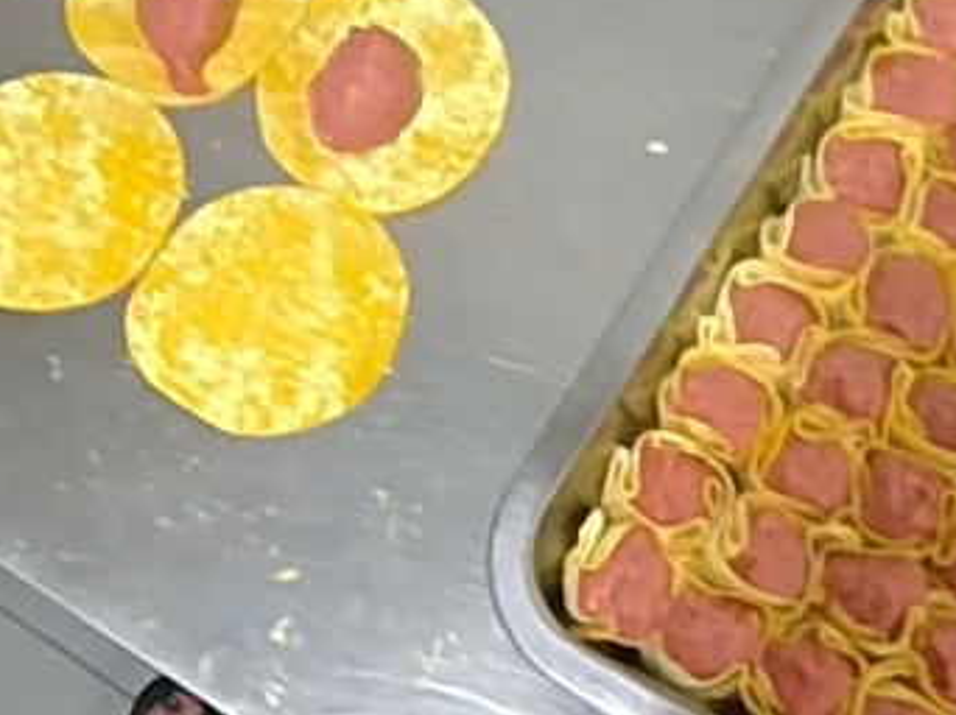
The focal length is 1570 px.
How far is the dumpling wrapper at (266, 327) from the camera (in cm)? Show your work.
Endpoints: (124, 312), (407, 312)
Real span ≈ 9.1 cm
Span in the image = 407 - 124 = 283 px
Distance from the camera = focal length · real span / span in the image = 1570 · 9.1 / 283 = 50.5 cm
